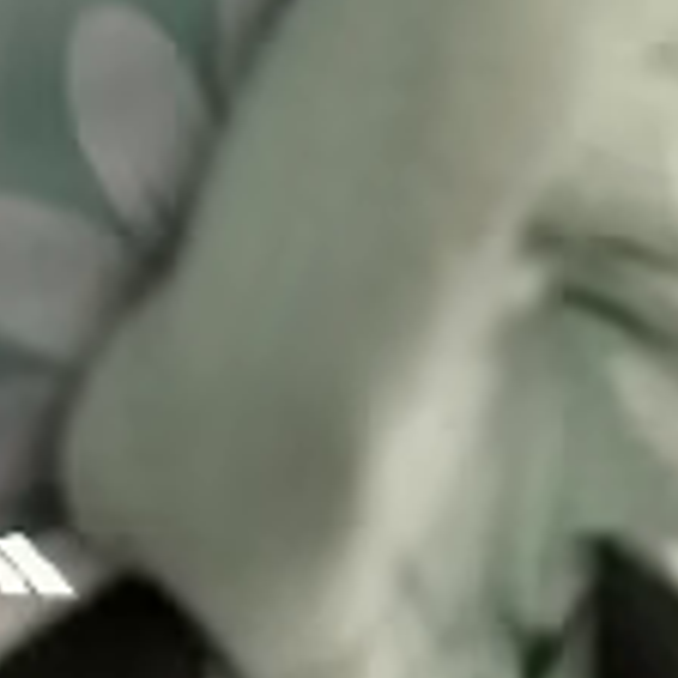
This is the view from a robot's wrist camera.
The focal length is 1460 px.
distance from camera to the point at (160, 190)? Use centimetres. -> Close to 15.6 cm.
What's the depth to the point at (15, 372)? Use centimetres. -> Somewhere near 15.5 cm.
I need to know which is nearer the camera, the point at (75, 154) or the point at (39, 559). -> The point at (75, 154), I think.
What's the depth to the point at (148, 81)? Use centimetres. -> 14.7 cm from the camera.
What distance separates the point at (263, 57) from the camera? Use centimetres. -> Somewhere near 15.6 cm.
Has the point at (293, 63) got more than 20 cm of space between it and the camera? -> no
